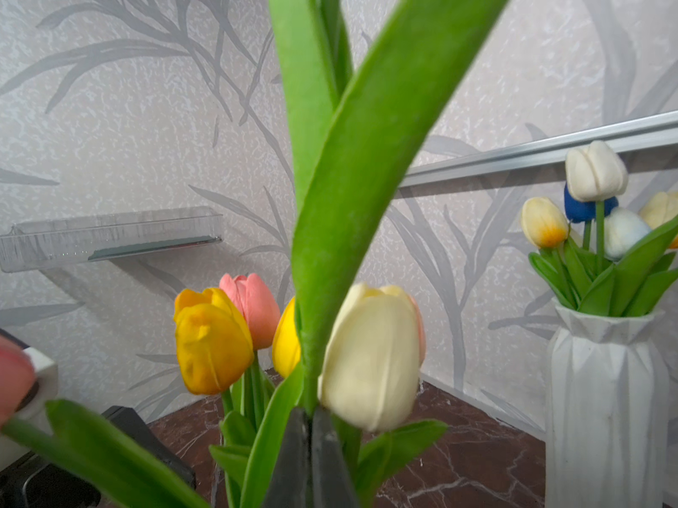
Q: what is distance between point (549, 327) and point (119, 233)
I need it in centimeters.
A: 77.5 cm.
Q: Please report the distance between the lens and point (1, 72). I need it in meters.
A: 0.436 m.
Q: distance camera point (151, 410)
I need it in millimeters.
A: 614 mm.
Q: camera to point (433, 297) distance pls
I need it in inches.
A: 24.0 in.
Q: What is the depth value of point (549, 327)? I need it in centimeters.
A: 46.5 cm.
